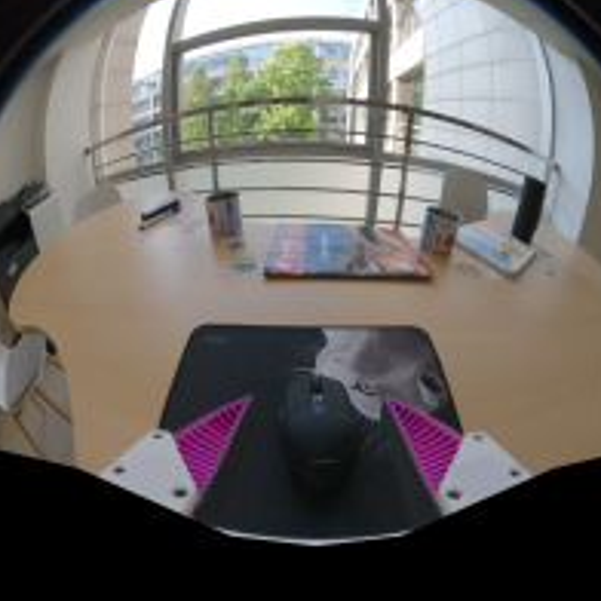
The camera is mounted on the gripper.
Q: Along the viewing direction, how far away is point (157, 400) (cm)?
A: 24.5 centimeters
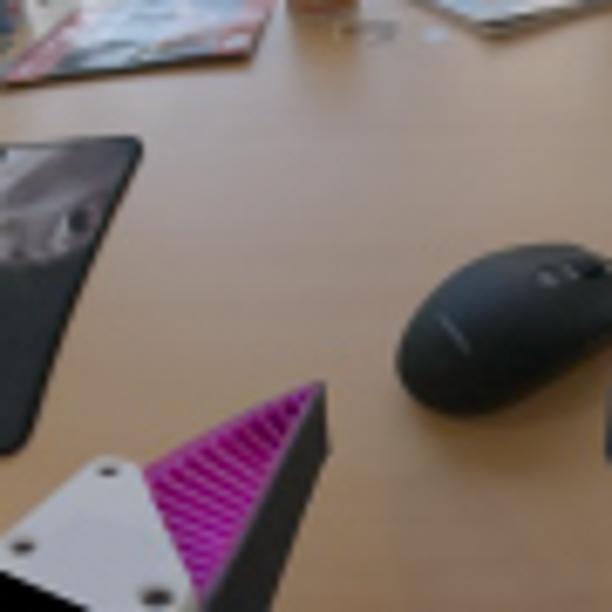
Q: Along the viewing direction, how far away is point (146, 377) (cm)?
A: 26.9 centimeters
